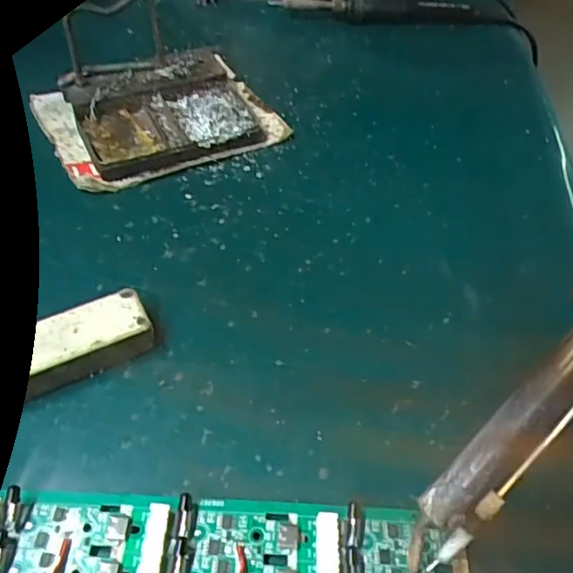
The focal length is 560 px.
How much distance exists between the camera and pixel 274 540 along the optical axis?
0.694 feet

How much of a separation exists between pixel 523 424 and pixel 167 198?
245 millimetres

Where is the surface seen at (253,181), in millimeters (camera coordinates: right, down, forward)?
(-21, -67, 361)

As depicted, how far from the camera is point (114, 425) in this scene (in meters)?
0.244

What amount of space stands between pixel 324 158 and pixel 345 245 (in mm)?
82

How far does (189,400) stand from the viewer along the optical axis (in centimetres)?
25.5

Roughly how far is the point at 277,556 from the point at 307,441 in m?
0.050

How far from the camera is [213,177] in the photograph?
362 millimetres

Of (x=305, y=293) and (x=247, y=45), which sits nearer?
(x=305, y=293)

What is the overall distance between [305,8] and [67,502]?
0.458 m

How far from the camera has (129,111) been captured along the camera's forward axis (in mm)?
384

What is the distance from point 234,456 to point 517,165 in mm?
279

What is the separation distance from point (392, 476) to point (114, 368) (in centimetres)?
13.4

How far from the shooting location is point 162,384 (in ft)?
0.850

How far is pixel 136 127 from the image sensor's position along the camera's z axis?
1.240 ft

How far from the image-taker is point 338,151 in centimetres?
38.4

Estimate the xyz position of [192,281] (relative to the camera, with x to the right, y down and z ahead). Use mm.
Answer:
(-50, -3, 302)

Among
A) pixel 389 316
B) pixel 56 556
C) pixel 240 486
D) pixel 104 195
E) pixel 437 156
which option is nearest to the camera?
pixel 56 556

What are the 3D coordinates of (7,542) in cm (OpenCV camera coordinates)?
(-10.2, 9.3, 20.5)

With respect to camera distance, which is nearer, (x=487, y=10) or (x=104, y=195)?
(x=104, y=195)

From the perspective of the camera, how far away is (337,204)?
35.1cm

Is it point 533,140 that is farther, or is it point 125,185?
point 533,140

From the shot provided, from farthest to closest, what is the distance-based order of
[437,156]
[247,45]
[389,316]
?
1. [247,45]
2. [437,156]
3. [389,316]
